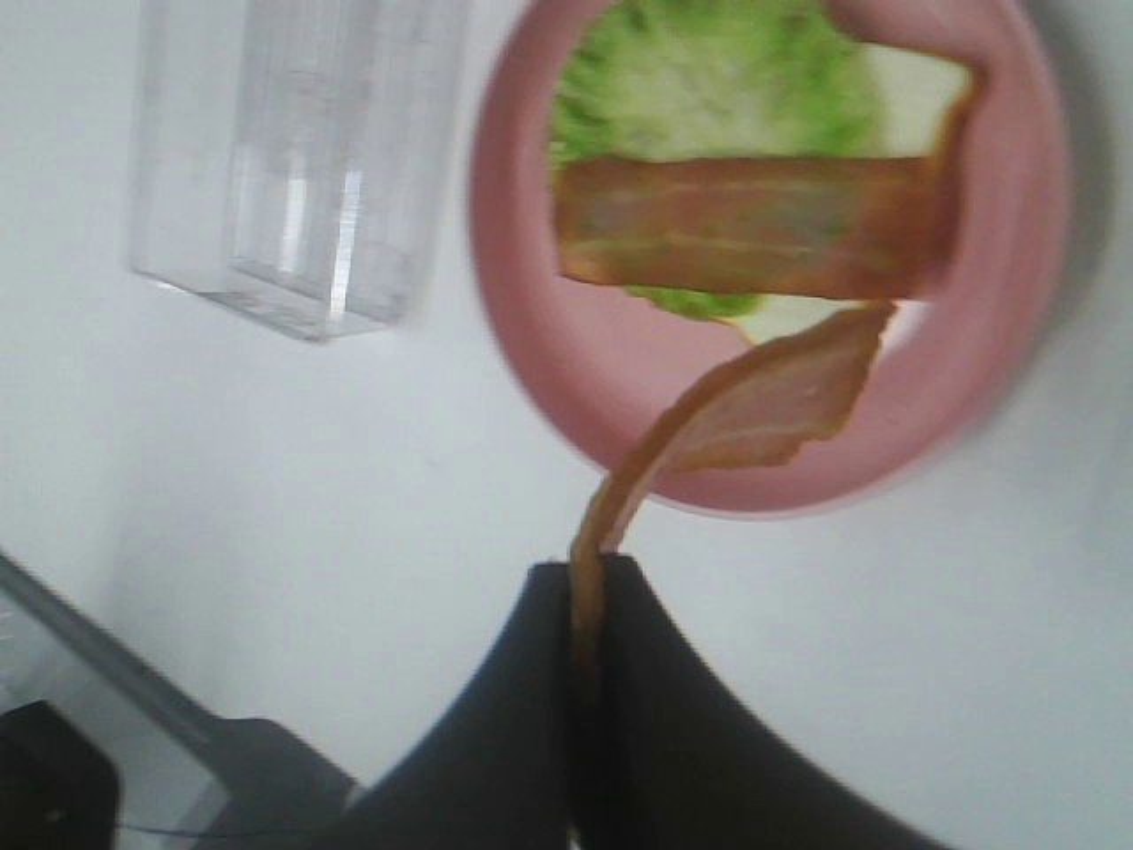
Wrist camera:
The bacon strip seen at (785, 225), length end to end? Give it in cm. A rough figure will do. close to 13 cm
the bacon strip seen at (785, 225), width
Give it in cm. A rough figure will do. Looks like 4 cm.
